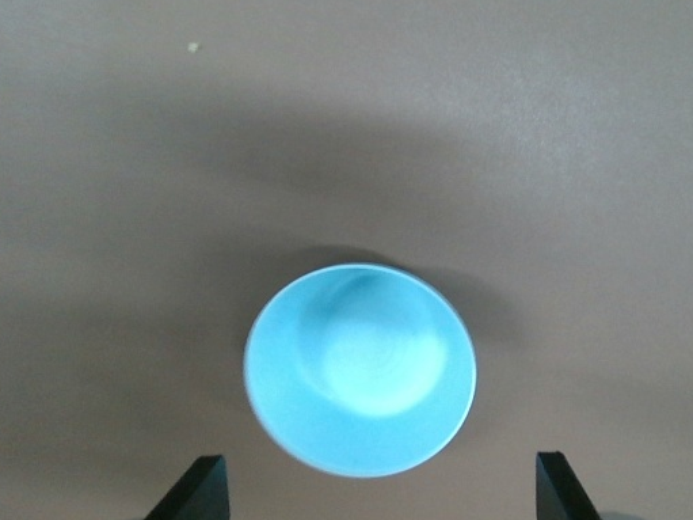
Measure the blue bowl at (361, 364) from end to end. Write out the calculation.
Actual size ≈ 12.6 cm
Edge pixels: (244, 370), (475, 370)
Size in the image = 475 − 244 = 231 px
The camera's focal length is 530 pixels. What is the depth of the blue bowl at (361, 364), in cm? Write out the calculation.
Depth = focal length × actual size / size in the image = 530 × 12.6 / 231 = 28.9 cm
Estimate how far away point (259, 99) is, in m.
0.283
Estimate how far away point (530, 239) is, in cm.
29.7
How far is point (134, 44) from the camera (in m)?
0.278
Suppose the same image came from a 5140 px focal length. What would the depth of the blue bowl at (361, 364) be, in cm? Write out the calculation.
Depth = focal length × actual size / size in the image = 5140 × 12.6 / 231 = 280.4 cm
